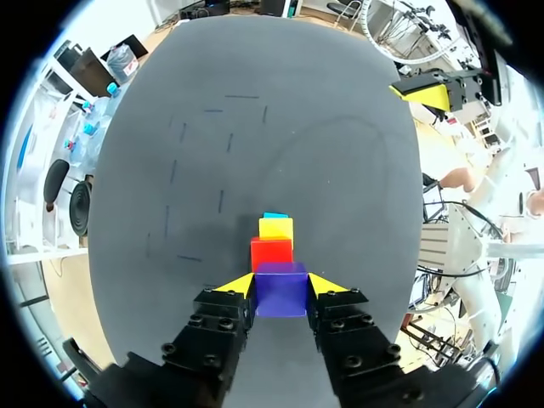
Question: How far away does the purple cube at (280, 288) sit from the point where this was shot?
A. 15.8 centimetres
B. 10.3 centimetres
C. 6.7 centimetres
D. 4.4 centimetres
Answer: B

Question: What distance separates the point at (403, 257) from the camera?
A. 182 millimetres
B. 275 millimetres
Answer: B

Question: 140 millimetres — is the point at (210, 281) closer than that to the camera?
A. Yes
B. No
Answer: B

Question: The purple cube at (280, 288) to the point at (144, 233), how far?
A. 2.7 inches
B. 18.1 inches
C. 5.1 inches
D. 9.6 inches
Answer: D

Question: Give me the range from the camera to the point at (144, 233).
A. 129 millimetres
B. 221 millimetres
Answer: B

